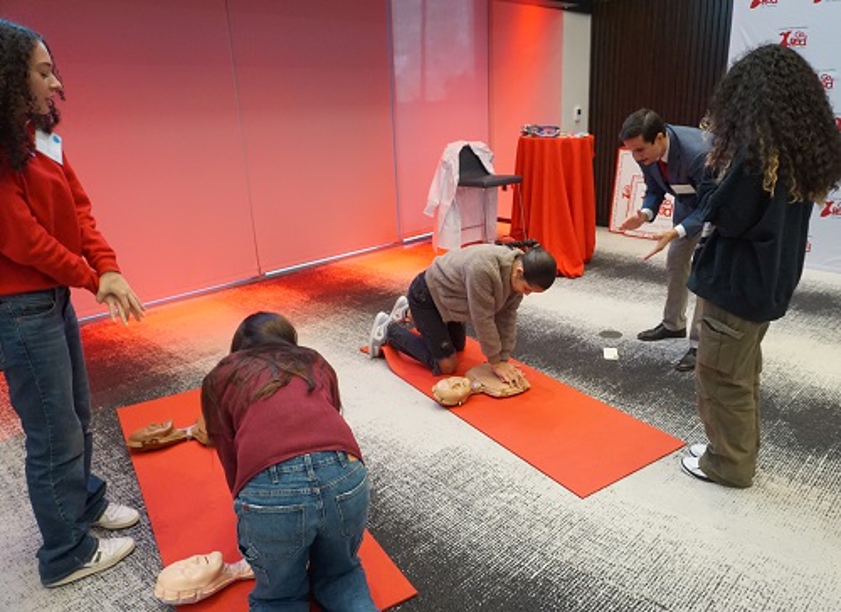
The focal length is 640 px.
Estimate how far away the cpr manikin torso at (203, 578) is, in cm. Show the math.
Edges: (155, 597), (244, 559)
Real size ~ 25.2 cm
Size in the image = sqrt((244 - 155)**2 + (597 - 559)**2) = 97 px
Distance from the camera = focal length * real size / size in the image = 640 * 25.2 / 97 = 166.3 cm
